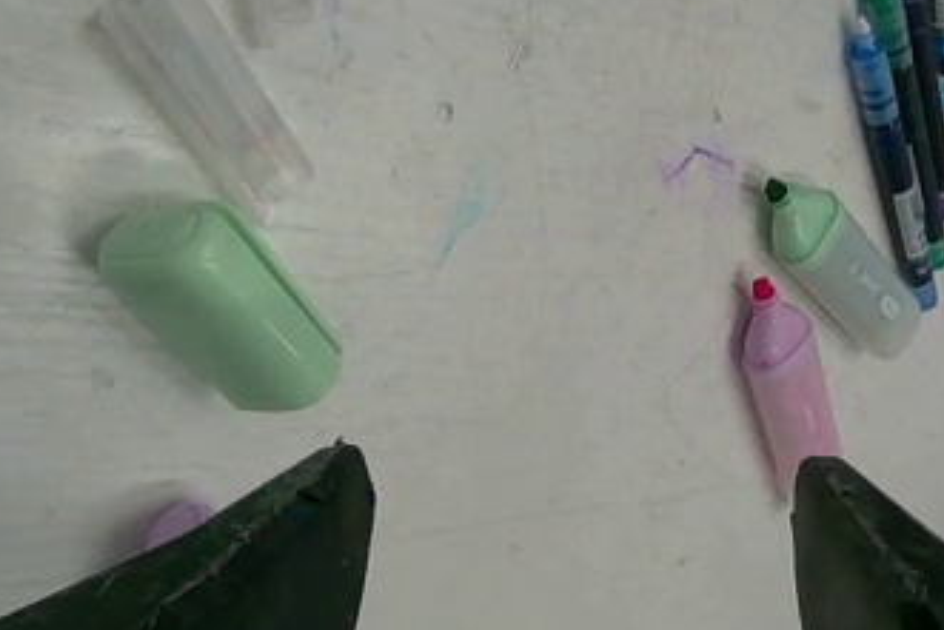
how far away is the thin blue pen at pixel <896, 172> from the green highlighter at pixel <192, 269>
9 inches
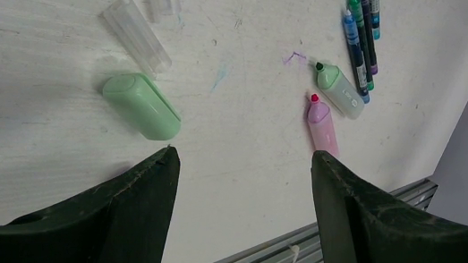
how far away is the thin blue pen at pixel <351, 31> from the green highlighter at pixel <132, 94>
8 inches
